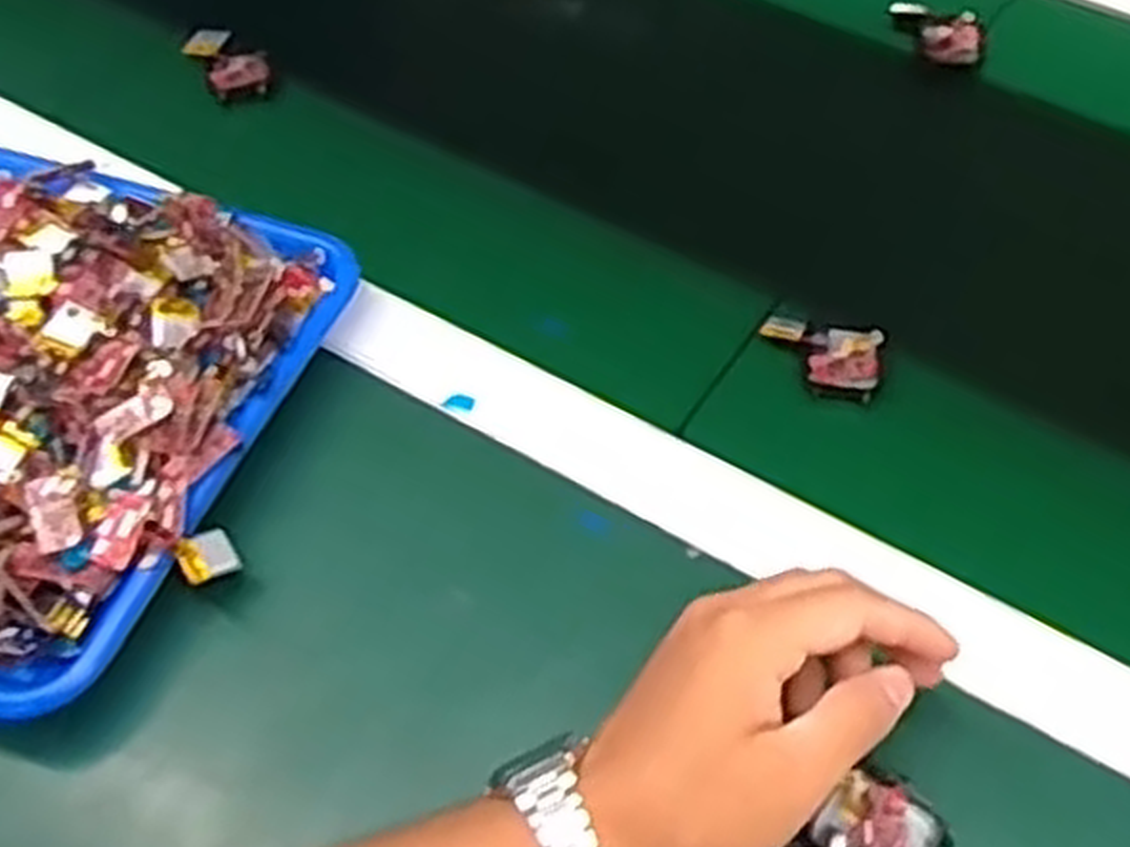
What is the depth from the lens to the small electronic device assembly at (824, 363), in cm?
57.9
